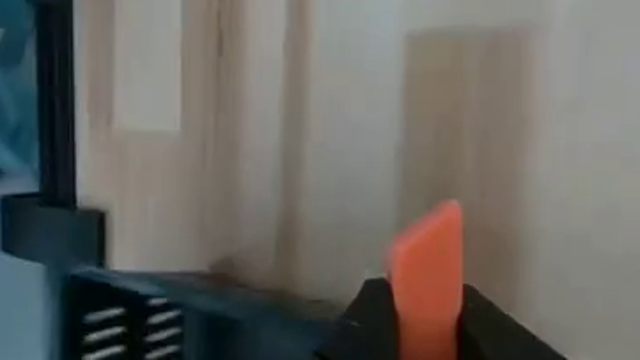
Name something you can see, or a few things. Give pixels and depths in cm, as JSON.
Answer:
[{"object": "orange stick", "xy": [426, 353], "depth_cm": 8.5}]

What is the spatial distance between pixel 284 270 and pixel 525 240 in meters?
0.08

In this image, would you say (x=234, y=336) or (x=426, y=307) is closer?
(x=426, y=307)

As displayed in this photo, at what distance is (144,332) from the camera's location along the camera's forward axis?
19.7cm

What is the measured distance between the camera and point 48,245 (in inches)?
9.49

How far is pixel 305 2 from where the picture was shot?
0.628 ft

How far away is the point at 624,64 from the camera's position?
152 millimetres

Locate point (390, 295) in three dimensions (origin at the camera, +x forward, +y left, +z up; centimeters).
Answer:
(9.5, -1.2, -1.9)

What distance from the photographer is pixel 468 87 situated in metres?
0.17

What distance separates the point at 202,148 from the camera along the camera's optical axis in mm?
213

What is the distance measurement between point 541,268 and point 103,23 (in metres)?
0.18

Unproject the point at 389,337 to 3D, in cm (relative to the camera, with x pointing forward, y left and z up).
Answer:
(7.9, -1.0, -2.2)

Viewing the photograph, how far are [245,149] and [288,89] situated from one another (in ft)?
0.09

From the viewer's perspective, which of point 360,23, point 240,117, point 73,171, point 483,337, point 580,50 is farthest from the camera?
point 73,171

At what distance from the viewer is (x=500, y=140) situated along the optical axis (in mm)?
167

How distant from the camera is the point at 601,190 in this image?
156mm

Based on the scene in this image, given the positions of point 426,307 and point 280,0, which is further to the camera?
point 280,0

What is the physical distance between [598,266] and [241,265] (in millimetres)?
119
